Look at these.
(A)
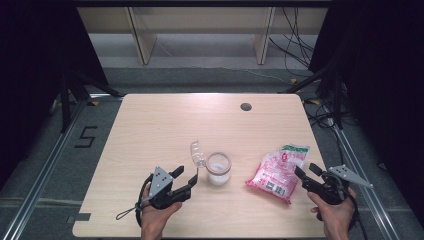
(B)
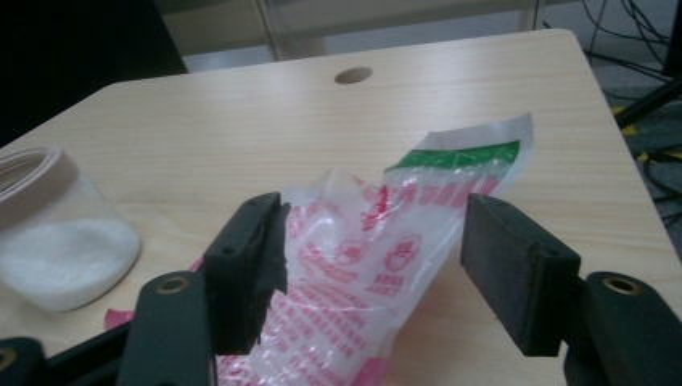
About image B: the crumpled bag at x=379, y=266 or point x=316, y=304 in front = Point x=316, y=304
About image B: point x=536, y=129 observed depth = 28.6 cm
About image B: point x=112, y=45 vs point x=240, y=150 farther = Point x=112, y=45
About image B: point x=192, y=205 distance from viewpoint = 31.1 cm
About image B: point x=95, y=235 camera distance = 23.8 cm
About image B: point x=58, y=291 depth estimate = 23.3 cm
